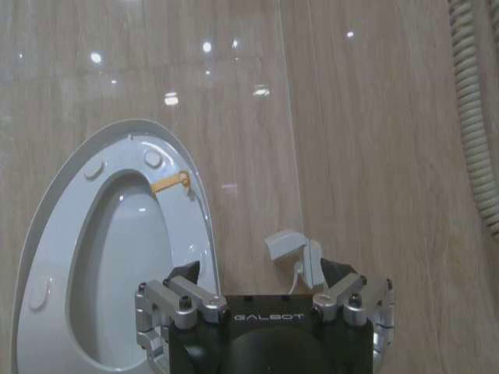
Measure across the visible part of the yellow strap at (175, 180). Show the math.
Actual size ≈ 8.9 cm
Edge pixels: (150, 184), (189, 179)
Apparent size = √((189 - 150)² + (184 - 179)²) = 39 px
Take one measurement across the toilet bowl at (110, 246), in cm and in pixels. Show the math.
Actual size ≈ 38.5 cm
Edge pixels: (24, 246), (214, 246)
Apparent size = 214 - 24 = 190 px
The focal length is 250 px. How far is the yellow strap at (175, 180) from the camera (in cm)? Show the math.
Depth = focal length × actual size / apparent size = 250 × 8.9 / 39 = 57.1 cm
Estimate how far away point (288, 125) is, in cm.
89.2
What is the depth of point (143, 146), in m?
0.592
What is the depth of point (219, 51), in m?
0.897
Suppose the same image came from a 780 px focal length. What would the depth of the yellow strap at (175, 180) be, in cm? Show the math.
Depth = focal length × actual size / apparent size = 780 × 8.9 / 39 = 178.0 cm
